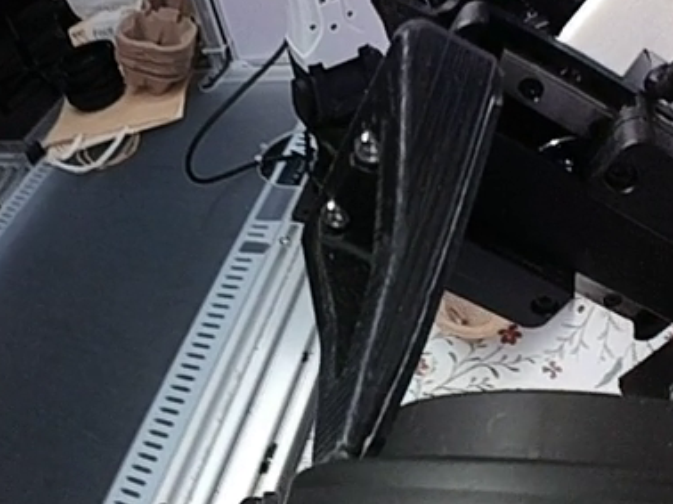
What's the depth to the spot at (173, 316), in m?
~0.546m.
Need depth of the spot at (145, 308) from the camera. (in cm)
~56.0cm.
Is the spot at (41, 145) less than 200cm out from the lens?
Yep.
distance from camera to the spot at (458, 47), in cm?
~10.7cm.
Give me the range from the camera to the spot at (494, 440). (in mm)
~76mm.
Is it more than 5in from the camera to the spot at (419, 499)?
Nope.
